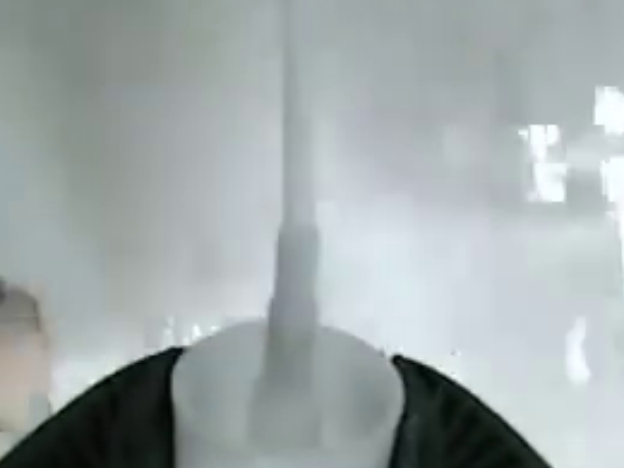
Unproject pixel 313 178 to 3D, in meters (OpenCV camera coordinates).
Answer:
(0.000, -0.008, 0.161)

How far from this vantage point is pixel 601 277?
0.163 m

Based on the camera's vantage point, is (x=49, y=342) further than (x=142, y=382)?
Yes

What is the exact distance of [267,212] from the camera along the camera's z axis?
0.164 metres

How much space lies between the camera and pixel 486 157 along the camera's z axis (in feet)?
0.512

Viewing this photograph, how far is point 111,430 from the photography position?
0.116 meters

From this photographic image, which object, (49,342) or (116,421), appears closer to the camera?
(116,421)

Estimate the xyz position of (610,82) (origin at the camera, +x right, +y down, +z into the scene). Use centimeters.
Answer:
(4.1, -2.1, 14.9)

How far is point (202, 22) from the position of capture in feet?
0.496

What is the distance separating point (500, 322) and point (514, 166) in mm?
27

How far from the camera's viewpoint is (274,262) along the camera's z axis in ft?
0.552

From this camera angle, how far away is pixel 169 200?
165 mm

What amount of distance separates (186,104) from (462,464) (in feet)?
0.231

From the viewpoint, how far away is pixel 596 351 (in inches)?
6.66

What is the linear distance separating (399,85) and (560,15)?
2.3 centimetres

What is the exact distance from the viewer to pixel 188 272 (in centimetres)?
17.1

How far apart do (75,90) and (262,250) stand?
0.037 meters

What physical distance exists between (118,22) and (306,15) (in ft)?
0.086

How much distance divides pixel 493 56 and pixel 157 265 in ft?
0.201

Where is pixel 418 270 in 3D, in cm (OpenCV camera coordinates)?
(1.6, 0.6, 16.6)
